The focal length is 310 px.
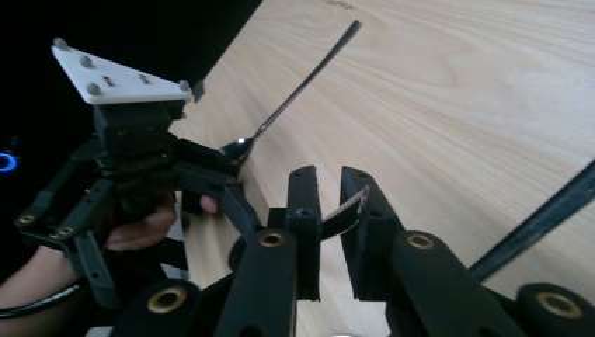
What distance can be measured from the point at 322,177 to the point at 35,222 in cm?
16.9

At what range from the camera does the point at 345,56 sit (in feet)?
0.800

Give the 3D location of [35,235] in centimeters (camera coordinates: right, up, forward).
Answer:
(-14.5, -3.7, 16.8)

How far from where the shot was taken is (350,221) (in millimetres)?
84

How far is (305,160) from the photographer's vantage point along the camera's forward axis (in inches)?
8.81

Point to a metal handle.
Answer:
(347, 209)

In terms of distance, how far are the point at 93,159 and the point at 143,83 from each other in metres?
0.065

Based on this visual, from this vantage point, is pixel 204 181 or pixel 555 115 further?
pixel 204 181

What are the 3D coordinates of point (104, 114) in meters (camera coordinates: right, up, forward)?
(-0.117, 0.033, 0.185)

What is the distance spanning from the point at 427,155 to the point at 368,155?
36 mm

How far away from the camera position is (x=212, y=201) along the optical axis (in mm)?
242

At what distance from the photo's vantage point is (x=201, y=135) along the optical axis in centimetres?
36.9

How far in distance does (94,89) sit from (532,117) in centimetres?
22.3

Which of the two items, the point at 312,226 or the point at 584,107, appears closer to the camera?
the point at 312,226

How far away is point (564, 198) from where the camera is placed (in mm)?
115

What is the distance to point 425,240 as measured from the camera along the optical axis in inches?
2.70

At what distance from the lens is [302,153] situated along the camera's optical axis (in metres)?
0.229

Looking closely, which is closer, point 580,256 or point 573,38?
point 580,256
